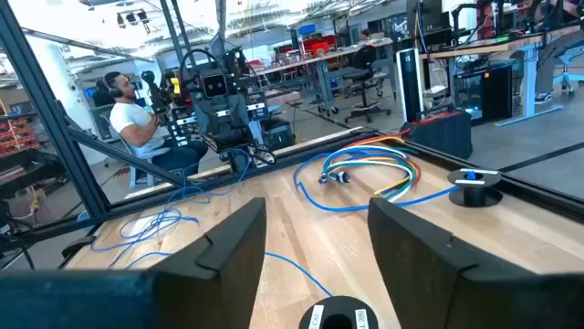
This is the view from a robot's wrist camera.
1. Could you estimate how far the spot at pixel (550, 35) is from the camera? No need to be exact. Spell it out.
Two hundred fifty-three centimetres.
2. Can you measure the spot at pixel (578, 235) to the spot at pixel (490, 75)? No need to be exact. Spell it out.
Three hundred thirteen centimetres.
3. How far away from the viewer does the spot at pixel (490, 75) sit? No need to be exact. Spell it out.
Two hundred eighty-two centimetres.
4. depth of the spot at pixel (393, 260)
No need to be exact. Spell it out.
Eight centimetres.
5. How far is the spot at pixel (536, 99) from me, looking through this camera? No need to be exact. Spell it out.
Two hundred eighty-eight centimetres.
